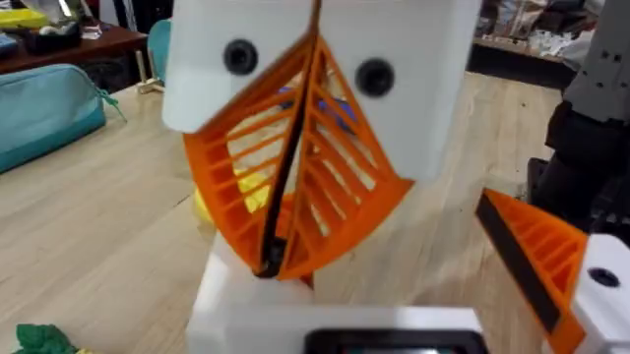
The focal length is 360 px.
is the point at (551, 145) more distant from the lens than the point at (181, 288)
Yes.
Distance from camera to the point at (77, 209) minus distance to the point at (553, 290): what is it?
I'd say 25.7 cm.
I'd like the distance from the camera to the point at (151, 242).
Maybe 37.3 cm.
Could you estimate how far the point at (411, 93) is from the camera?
It's about 11.9 cm away.
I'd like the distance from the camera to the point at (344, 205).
Looks like 13.9 cm.
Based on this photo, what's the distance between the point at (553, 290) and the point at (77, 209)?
I'd say 44.7 cm.
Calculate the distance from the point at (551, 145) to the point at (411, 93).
35.3 cm or so.
